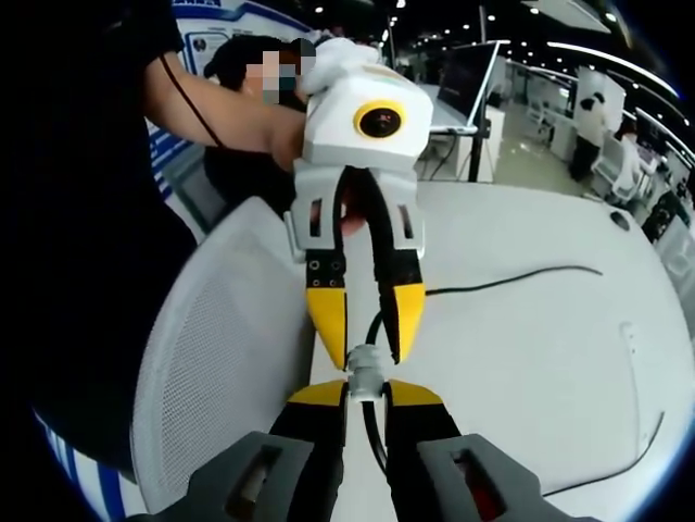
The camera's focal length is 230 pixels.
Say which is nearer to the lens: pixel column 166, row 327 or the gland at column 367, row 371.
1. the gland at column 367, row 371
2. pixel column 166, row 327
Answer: 1
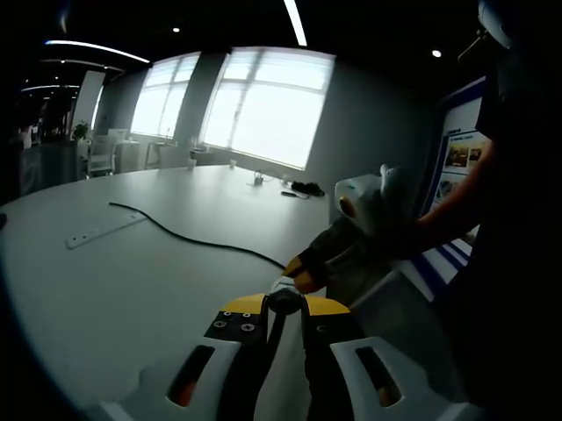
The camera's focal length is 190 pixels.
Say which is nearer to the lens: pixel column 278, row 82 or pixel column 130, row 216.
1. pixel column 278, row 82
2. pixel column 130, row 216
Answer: 2
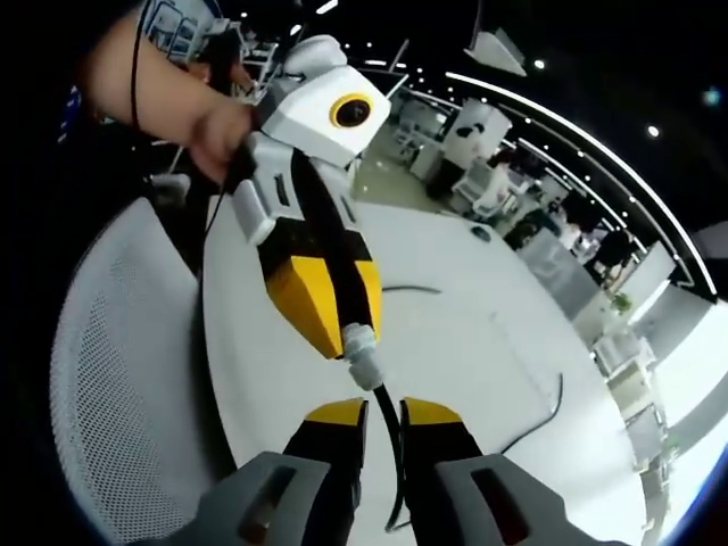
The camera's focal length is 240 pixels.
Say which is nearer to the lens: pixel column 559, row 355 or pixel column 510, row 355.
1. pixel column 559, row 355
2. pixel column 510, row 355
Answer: 2
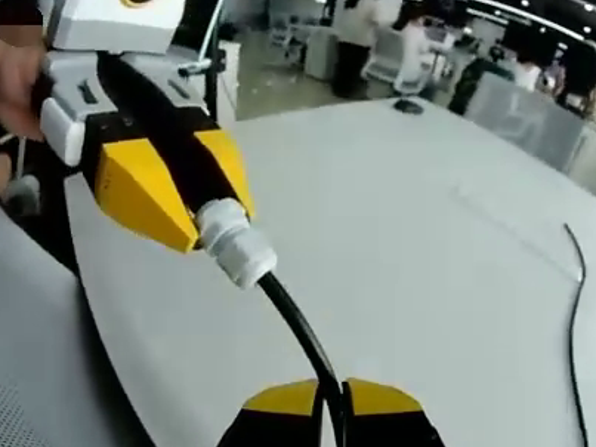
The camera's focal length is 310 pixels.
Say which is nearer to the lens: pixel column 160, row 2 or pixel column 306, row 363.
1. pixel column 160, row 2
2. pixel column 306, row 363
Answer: 1
